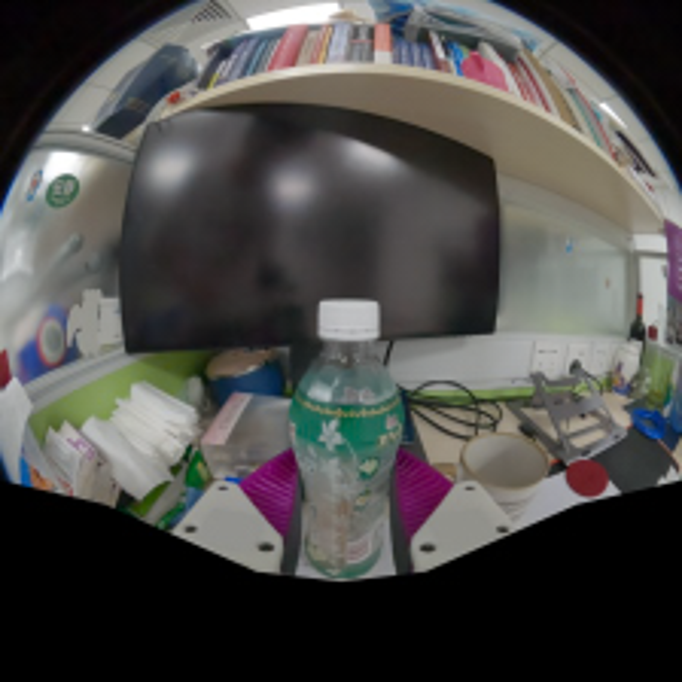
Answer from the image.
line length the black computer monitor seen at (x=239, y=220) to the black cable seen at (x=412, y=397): 387 millimeters.
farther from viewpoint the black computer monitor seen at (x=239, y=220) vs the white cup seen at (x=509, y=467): The black computer monitor.
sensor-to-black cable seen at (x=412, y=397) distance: 454 millimeters.
